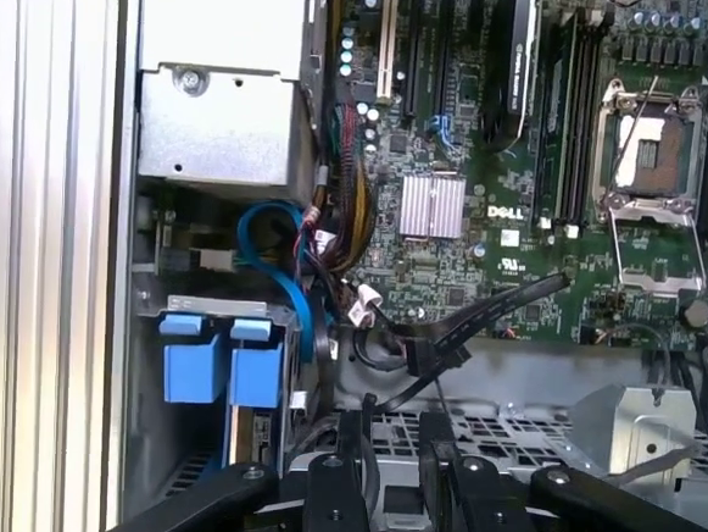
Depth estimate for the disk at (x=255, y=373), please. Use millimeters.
214 millimeters
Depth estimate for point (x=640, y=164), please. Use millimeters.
347 millimeters
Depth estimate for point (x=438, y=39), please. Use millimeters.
340 millimeters
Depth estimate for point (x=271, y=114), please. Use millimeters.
200 millimeters
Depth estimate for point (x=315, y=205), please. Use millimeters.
342 millimeters
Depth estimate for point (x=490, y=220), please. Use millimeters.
349 millimeters
